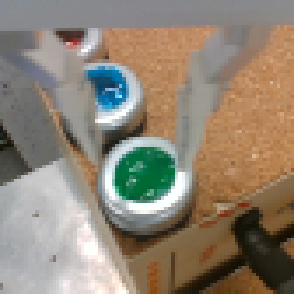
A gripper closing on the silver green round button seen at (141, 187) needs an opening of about 6 cm.
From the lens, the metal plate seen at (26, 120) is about 138 cm away.
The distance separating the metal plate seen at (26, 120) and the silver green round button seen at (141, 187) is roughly 124 cm.
